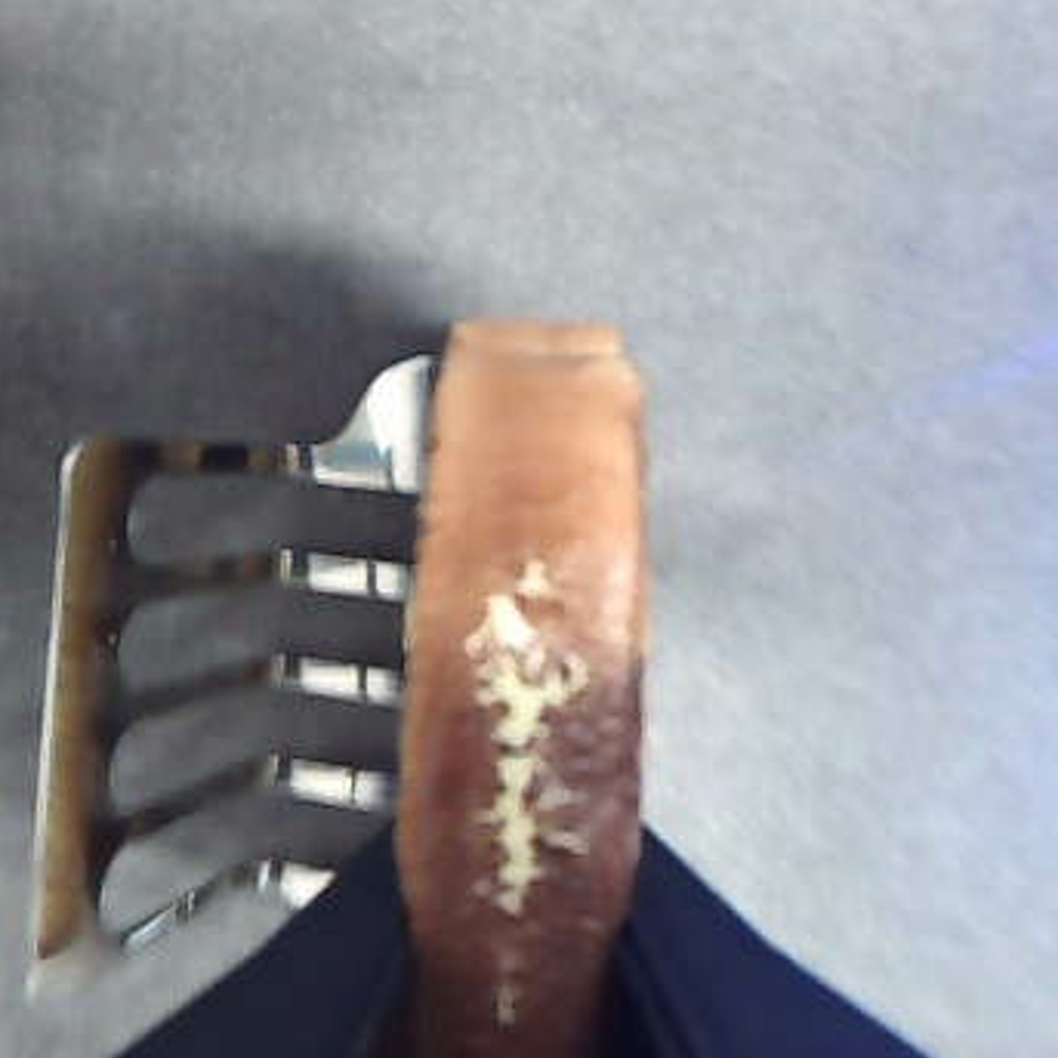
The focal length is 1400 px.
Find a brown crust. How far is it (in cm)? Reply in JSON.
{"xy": [522, 738], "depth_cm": 9.6}
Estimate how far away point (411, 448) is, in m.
0.248
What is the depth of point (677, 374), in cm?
24.1
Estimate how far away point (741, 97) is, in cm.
23.5
